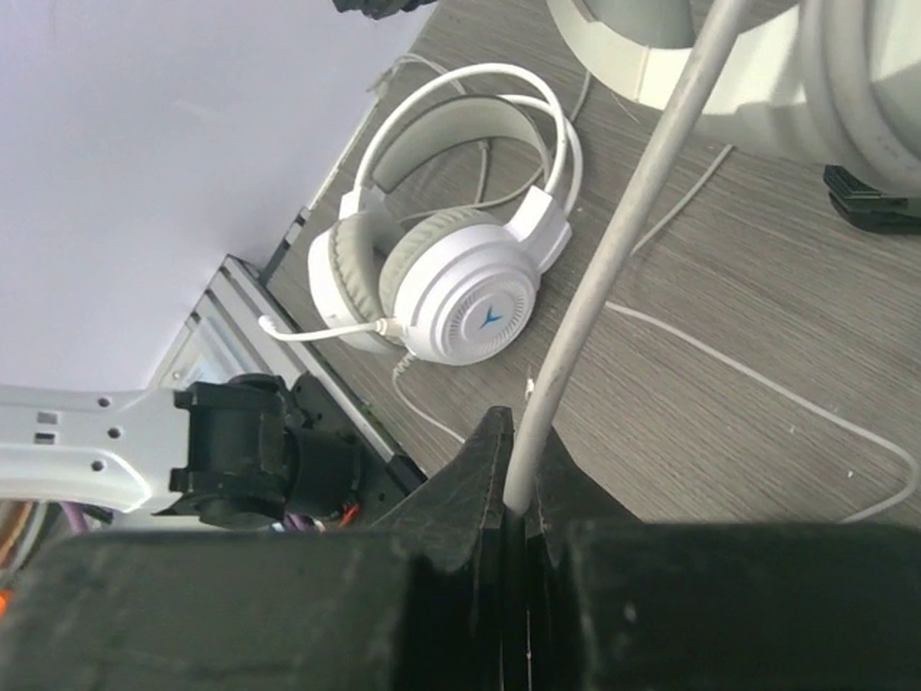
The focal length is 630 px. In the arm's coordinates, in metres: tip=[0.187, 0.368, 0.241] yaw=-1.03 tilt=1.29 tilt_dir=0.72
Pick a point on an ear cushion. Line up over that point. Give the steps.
Ear cushion: pixel (367, 231)
Where the gripper would land: (747, 513)
Offset right in the picture ≈ -0.198 m
Offset up in the picture ≈ 0.184 m
Picture right, in the arm's axes = (cos(yaw), sin(yaw)) = (cos(-1.03), sin(-1.03)) = (0.515, -0.857)
Picture up, in the arm's axes = (-sin(yaw), cos(yaw)) = (0.857, 0.515)
Move = offset right × picture right + offset up × picture up = -0.198 × (0.515, -0.857) + 0.184 × (0.857, 0.515) = (0.056, 0.264) m
Goal = tip + move = (0.187, 0.368) + (0.056, 0.264) = (0.243, 0.632) m
Distance to move = √(0.056² + 0.264²) = 0.270 m
Lined up already (within 0.02 m)? 0.270 ≥ 0.02, so no
